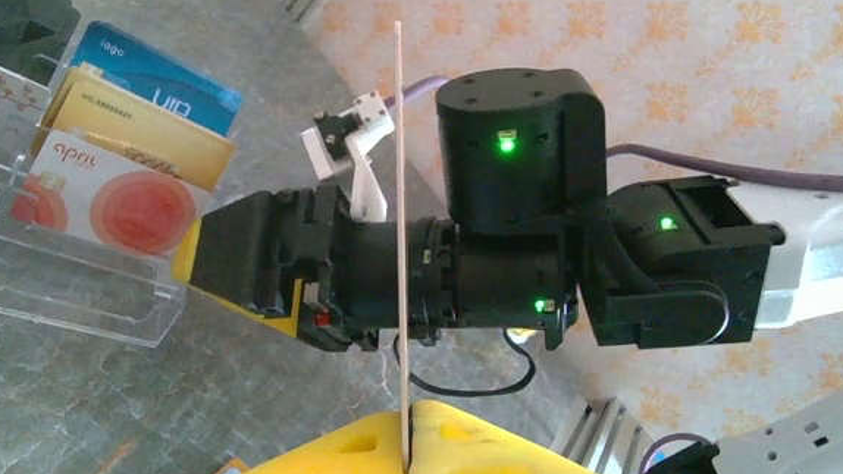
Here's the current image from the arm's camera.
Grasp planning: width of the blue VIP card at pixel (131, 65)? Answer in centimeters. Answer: 2.6
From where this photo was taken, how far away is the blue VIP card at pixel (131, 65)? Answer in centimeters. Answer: 31.1
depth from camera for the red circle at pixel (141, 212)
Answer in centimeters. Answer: 31.7
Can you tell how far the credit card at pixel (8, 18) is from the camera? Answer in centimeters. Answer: 27.6
